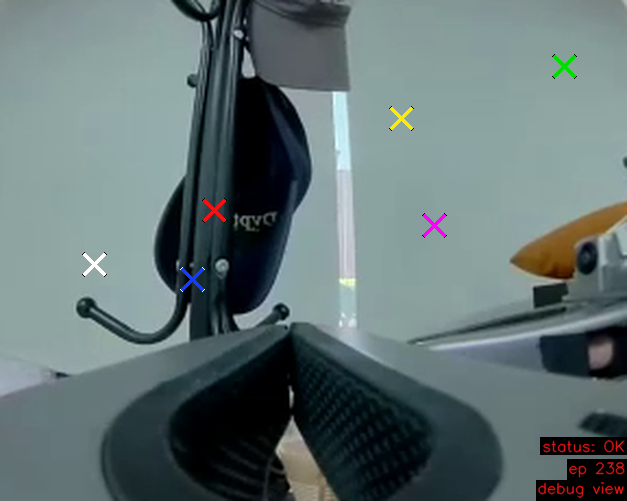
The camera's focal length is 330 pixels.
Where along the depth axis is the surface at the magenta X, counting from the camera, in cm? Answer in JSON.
{"estimate_cm": 95.5}
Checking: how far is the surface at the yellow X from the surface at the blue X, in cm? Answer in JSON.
{"estimate_cm": 92.0}
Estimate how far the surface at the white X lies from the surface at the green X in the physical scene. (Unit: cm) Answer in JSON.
{"estimate_cm": 190.1}
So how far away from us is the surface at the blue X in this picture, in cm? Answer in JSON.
{"estimate_cm": 28.0}
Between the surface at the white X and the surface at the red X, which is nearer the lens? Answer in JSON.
{"estimate": "surface at the red X"}
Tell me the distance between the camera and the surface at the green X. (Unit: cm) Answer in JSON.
{"estimate_cm": 104.5}
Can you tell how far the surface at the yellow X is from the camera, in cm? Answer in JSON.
{"estimate_cm": 98.3}
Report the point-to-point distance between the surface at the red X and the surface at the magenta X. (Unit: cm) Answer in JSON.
{"estimate_cm": 81.0}
